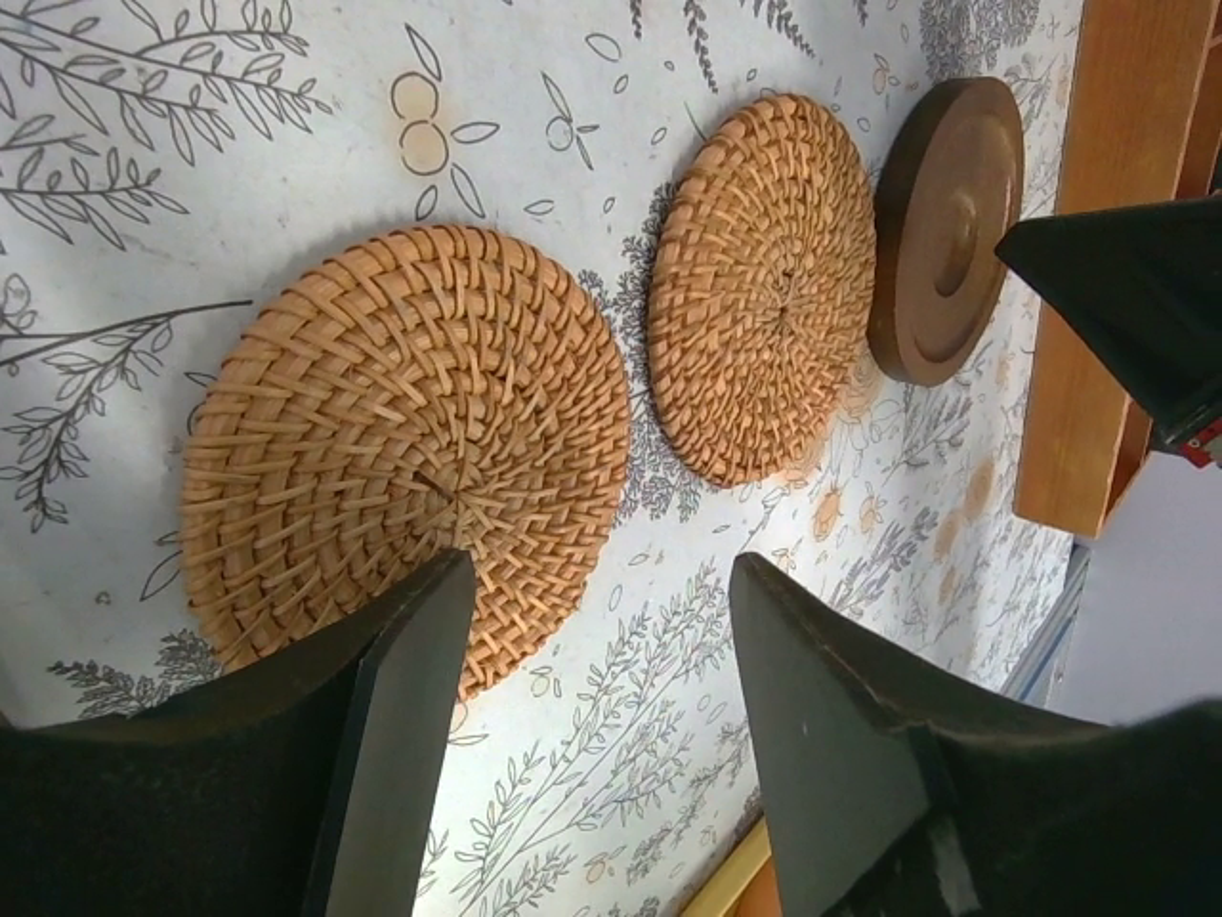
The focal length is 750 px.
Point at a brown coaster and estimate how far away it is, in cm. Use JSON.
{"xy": [948, 199], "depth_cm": 26.0}
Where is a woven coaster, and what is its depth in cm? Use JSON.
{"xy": [422, 402], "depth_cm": 13.3}
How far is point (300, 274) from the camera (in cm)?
11.9
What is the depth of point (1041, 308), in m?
0.399
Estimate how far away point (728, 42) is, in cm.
17.4
